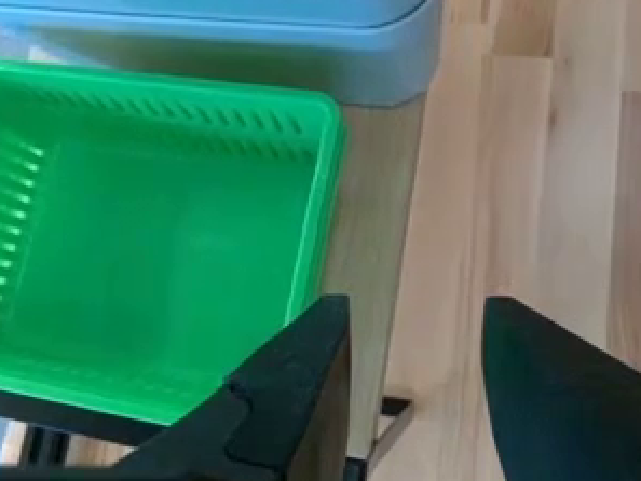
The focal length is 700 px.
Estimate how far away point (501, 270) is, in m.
0.43
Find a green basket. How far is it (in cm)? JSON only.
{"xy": [108, 253], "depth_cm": 30.2}
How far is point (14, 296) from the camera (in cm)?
29.6
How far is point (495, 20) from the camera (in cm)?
47.1
